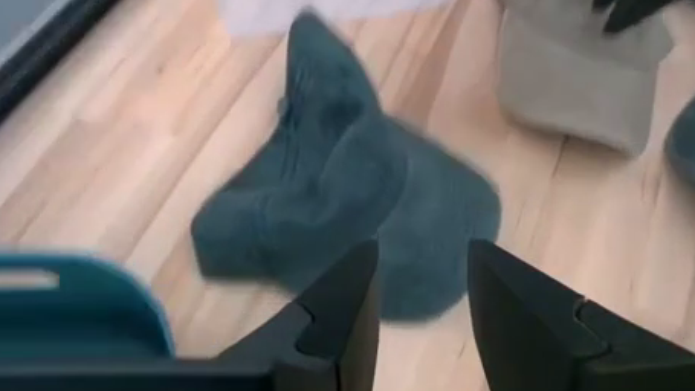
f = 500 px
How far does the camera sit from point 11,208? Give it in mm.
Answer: About 347 mm
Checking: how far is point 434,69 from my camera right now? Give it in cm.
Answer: About 42.7 cm
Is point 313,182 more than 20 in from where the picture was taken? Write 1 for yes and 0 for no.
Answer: 0
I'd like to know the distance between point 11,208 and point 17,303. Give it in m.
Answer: About 0.095 m
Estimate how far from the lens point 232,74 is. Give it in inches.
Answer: About 15.9 in
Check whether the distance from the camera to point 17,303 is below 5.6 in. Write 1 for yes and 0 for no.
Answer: 0
